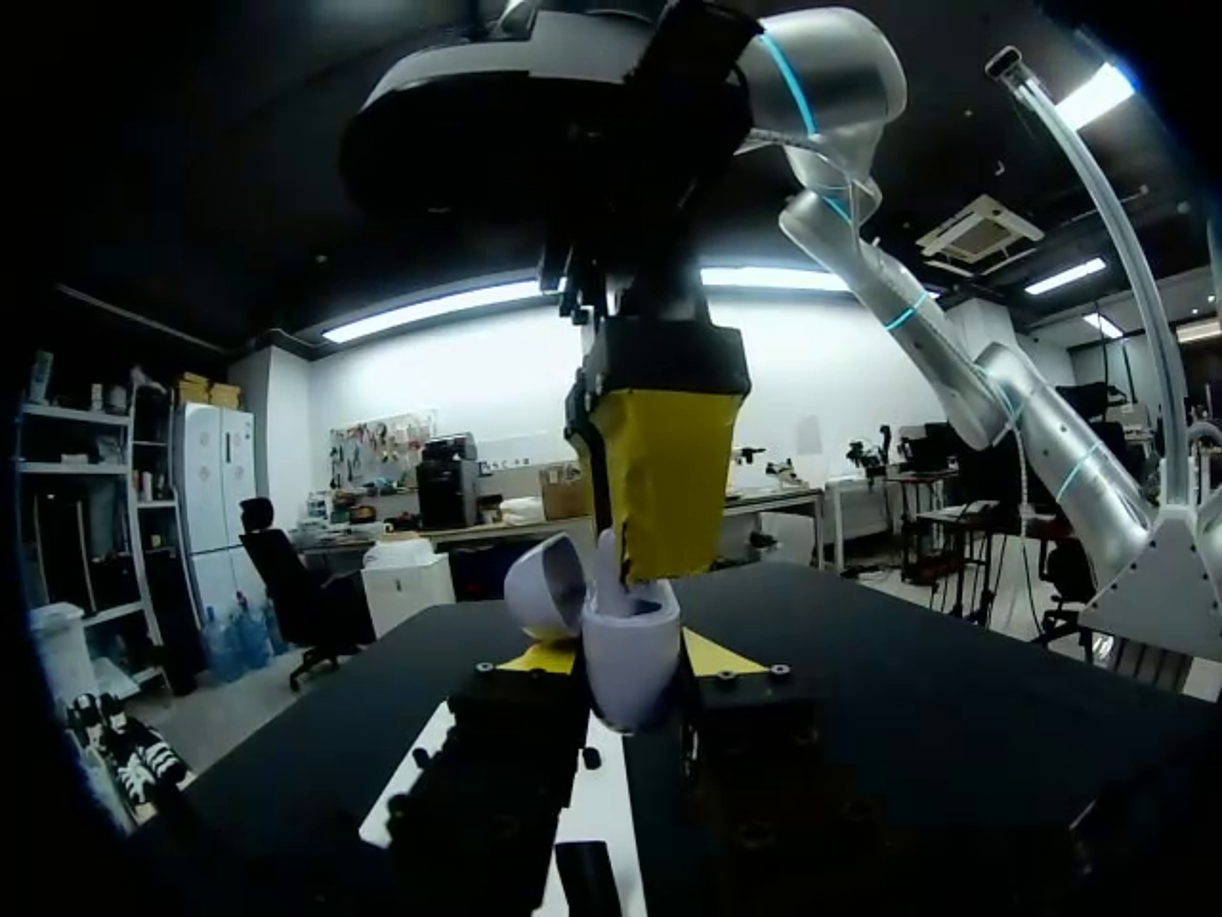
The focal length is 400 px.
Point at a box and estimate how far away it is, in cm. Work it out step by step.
Position in the image: (562, 486)
Edges: (560, 467), (567, 516)
Apparent span = √((567 - 560)² + (516 - 467)²) = 49 px
Actual span ≈ 30.6 cm
Distance = focal length × actual span / apparent span = 400 × 30.6 / 49 = 249.8 cm
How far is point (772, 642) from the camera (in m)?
0.380
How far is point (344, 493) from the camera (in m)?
2.844
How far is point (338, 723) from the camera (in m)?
0.238
